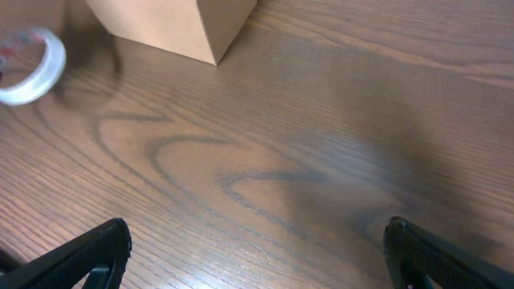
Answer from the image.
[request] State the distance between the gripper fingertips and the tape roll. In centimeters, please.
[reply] I estimate 30.0 centimetres.
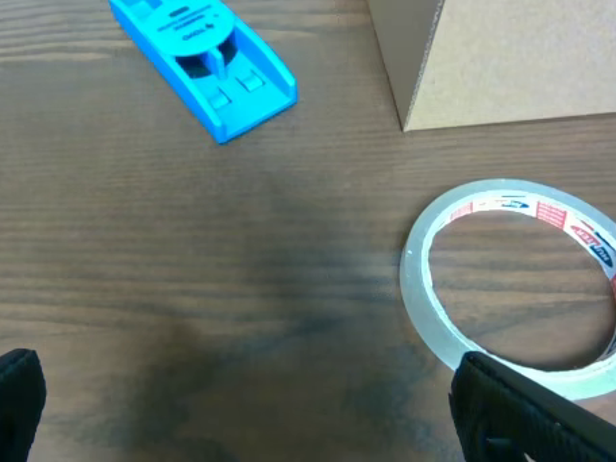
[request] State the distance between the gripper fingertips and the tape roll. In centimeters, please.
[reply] I estimate 16.6 centimetres.
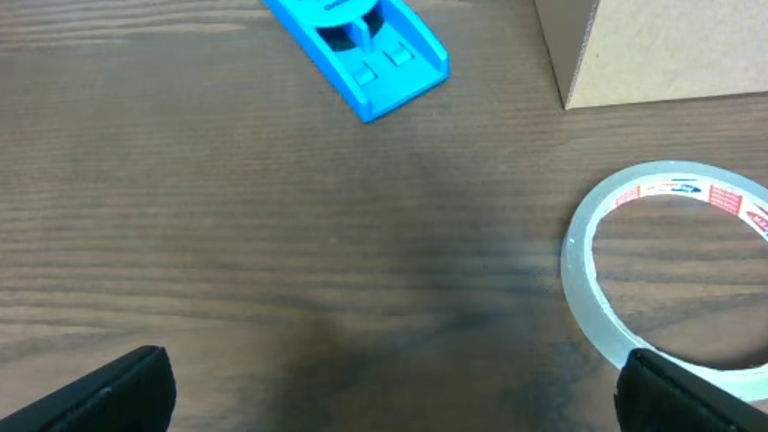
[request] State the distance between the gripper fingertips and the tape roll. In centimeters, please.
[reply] I estimate 16.3 centimetres.
